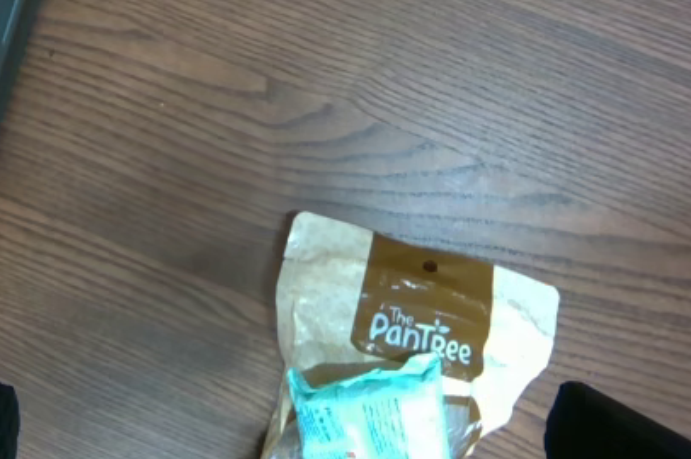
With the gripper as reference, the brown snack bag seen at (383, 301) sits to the right.
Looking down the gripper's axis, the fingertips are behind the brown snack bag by 16.5cm.
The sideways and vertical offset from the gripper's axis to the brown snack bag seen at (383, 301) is 5.7cm to the right and 9.5cm down.
